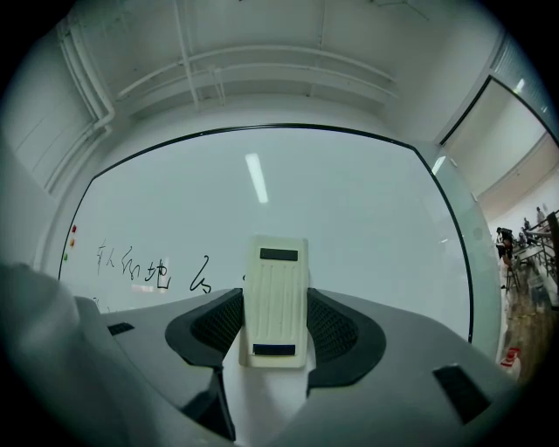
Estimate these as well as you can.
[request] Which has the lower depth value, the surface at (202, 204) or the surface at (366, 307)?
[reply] the surface at (366, 307)
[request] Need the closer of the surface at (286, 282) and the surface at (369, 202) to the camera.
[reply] the surface at (286, 282)
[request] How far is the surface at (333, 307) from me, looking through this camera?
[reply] roughly 7.0 cm
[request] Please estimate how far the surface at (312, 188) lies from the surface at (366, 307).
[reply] roughly 14.5 cm
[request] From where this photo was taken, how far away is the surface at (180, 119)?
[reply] roughly 101.7 cm
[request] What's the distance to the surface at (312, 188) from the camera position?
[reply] roughly 17.0 cm
